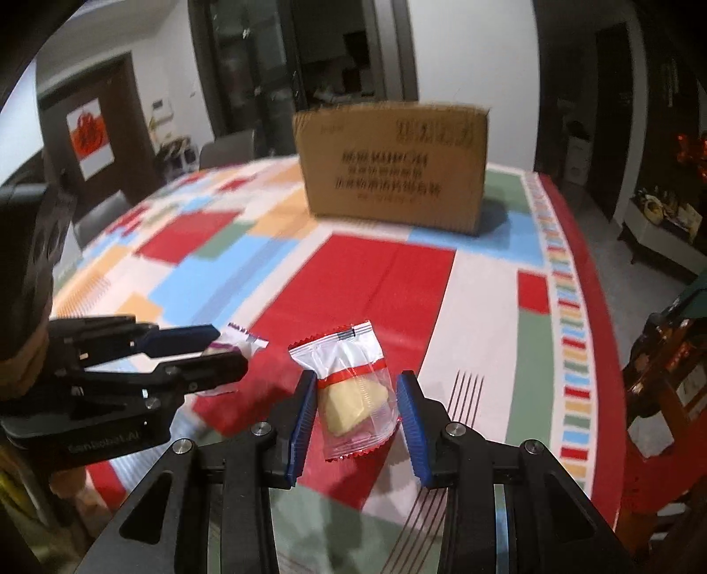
[request] From where this photo was taken, how far away is the brown cardboard box located at column 393, row 167, in cm? No need to be exact. Digits only.
[reply] 28
[request] The spot at column 402, row 89 is how far from the camera, in cm? No need to be exact. Digits only.
[reply] 109
[request] Let me know whether the spot at column 318, row 439 is farther from the camera than 34 centimetres. Return a boolean.
[reply] False
[request] Tell me how far into the scene the spot at column 464, row 384 sits, measured from the camera. Use cm. No need to be exact. Digits only.
[reply] 18
[request] For this image, determine the depth of the spot at column 304, row 167. Use cm. No need to be exact. Digits only.
[reply] 33
